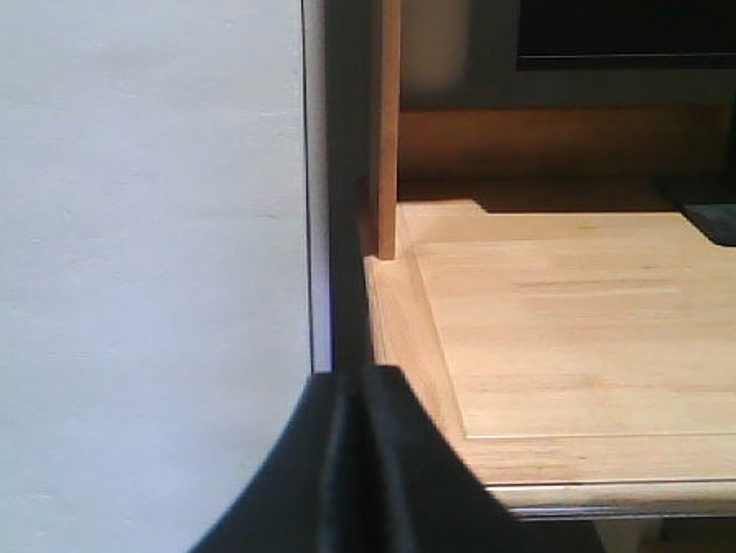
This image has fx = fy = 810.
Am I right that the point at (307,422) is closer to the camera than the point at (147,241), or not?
Yes.
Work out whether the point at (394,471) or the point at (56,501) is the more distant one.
The point at (56,501).
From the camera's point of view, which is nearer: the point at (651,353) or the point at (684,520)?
The point at (684,520).
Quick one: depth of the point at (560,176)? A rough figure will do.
93 centimetres.
